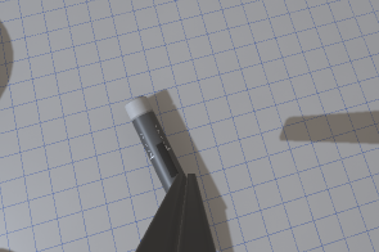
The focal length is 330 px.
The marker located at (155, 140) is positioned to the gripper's left.
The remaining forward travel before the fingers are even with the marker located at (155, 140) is 0.04 meters.
